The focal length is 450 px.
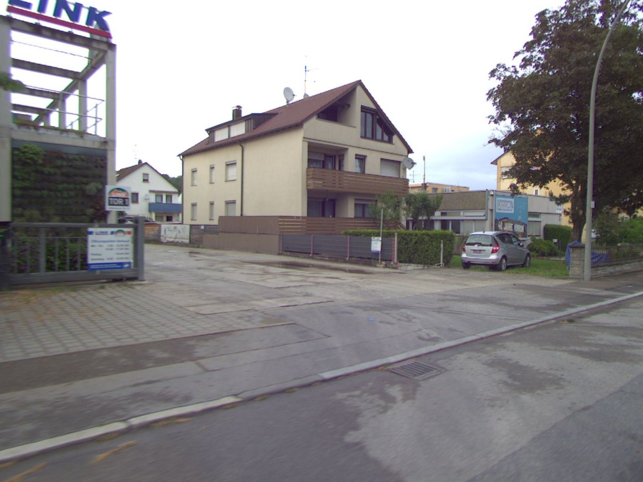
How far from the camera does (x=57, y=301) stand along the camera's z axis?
8523 mm

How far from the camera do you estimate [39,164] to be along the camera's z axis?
11584mm

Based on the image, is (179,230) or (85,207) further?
(179,230)

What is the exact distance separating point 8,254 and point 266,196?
59.3ft

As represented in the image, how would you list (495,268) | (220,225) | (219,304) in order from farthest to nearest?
(220,225), (495,268), (219,304)

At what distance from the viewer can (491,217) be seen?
32532mm

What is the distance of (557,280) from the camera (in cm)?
1392

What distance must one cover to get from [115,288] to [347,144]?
18.9 metres

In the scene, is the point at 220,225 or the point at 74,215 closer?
the point at 74,215

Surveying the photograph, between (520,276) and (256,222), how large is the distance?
14.4 metres

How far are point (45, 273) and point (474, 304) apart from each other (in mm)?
10732

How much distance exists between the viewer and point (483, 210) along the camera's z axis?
32.1 m

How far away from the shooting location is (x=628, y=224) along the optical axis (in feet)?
135

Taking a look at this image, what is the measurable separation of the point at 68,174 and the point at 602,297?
1395 cm

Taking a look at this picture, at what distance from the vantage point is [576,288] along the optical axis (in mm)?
12407

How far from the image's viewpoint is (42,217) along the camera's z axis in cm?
1170

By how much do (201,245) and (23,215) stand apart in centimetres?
1928

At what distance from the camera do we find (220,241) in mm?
28301

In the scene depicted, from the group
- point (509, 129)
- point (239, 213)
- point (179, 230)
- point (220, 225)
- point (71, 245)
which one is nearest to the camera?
point (71, 245)

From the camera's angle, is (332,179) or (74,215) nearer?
(74,215)

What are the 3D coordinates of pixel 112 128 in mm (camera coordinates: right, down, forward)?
(-5969, -3091, 12789)

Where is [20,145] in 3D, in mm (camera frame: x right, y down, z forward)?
(-7658, -2322, 11362)

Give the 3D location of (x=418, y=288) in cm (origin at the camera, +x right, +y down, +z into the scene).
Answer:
(250, 116, 1156)
